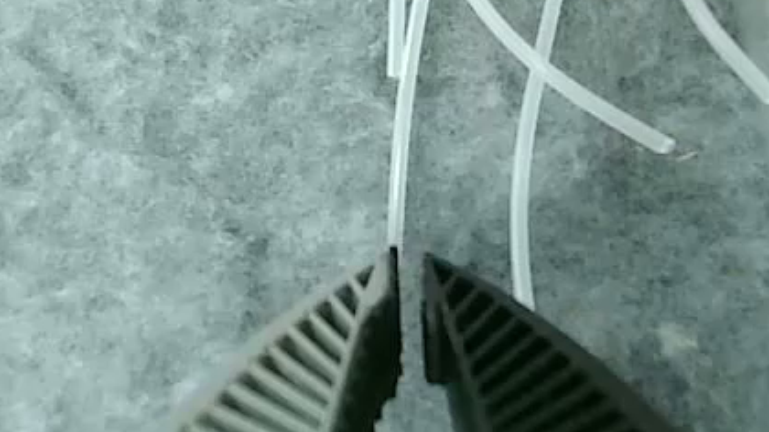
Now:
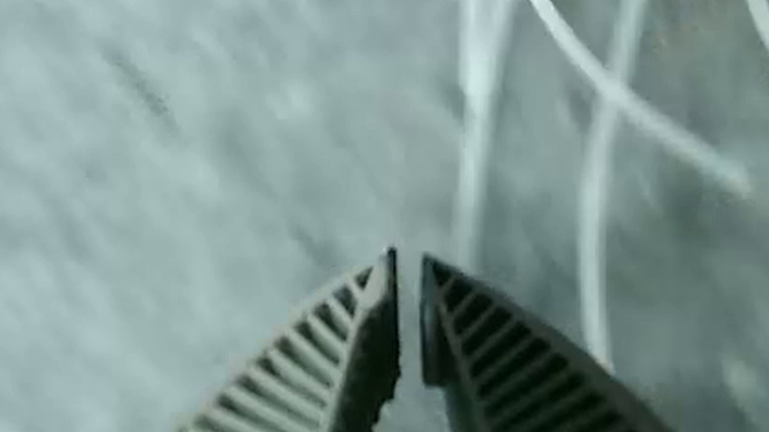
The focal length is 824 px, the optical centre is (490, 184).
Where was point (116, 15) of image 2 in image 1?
[40, 19]
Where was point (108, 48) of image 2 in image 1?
[34, 53]
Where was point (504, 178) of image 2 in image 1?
[434, 158]
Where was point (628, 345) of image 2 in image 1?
[560, 312]
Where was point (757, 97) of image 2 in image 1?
[680, 67]
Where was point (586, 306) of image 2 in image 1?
[523, 282]
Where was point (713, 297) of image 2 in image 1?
[646, 265]
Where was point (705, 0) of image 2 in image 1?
out of view
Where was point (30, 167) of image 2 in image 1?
out of view
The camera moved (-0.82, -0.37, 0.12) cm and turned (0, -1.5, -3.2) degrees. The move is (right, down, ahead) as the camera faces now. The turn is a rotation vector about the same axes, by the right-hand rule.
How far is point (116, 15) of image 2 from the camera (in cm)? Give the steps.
In image 1: (40, 19)
Lens distortion: small
Corrected for the turn = (40, 19) rotated by (0, 1.5, 3.2) degrees = (77, -3)
Shift in x = 77 - 116 = -39 px
Pixels from centre = 77 - 490 = -413 px
Depth = (focal length * move right - pixels from centre * move ahead) / shift = (824 * (-0.82) - (-413) * 0.12) / (-39) = (-675.68 - (-49.56)) / (-39) = -626.12 / (-39) = 16.1 cm
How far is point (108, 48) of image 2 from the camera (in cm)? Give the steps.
In image 1: (34, 53)
Lens distortion: small
Corrected for the turn = (34, 53) rotated by (0, 1.5, 3.2) degrees = (70, 31)
Shift in x = 70 - 108 = -38 px
Pixels from centre = 70 - 490 = -420 px
Depth = (focal length * move right - pixels from centre * move ahead) / shift = (824 * (-0.82) - (-420) * 0.12) / (-38) = (-675.68 - (-50.4)) / (-38) = -625.28 / (-38) = 16.5 cm
